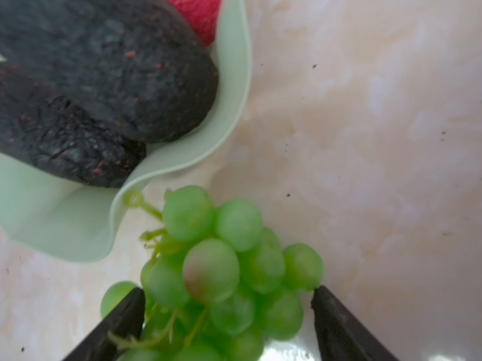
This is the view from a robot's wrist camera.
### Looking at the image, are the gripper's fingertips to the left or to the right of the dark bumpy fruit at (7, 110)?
right

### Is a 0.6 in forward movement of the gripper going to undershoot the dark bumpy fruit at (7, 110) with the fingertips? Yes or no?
yes

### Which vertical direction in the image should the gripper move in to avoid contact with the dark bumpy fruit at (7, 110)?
down

